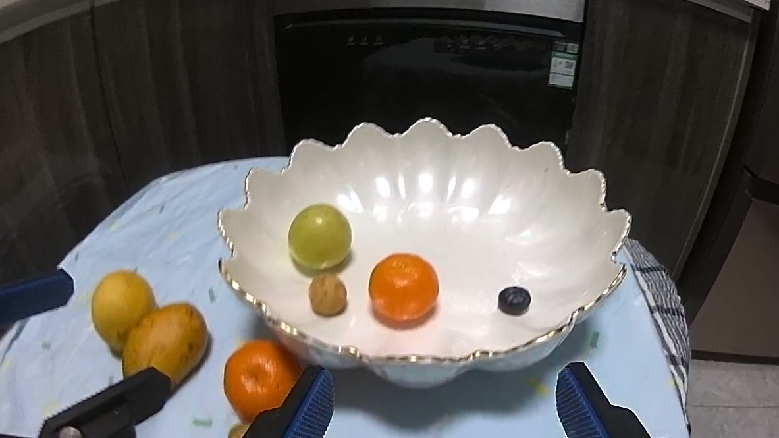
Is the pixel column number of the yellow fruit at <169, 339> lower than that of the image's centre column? Yes.
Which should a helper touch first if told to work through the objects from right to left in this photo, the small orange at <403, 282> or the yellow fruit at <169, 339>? The small orange.
